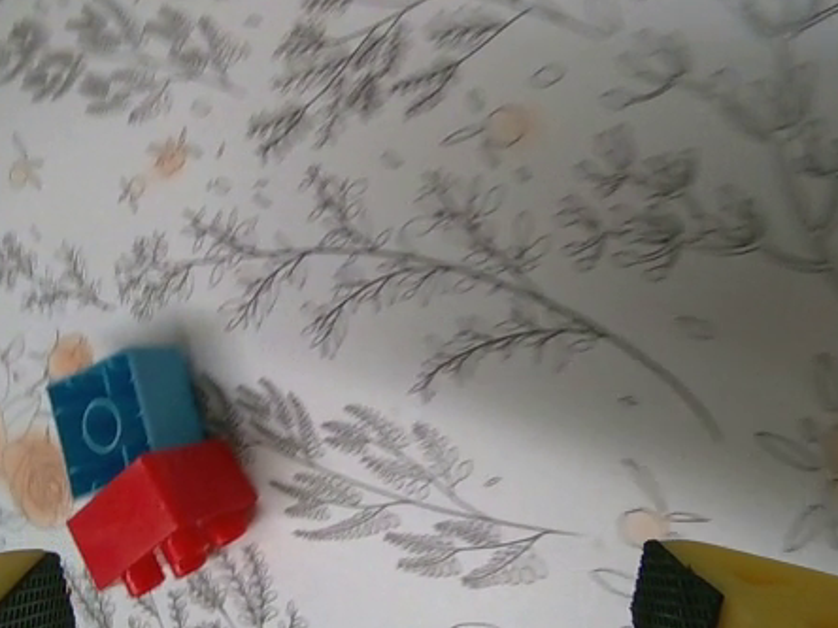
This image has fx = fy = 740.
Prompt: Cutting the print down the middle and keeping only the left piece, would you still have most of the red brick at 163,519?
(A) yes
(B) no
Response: (A)

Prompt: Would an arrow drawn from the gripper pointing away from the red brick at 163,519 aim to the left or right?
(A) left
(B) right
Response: (B)

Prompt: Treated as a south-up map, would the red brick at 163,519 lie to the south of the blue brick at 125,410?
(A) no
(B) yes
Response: (A)

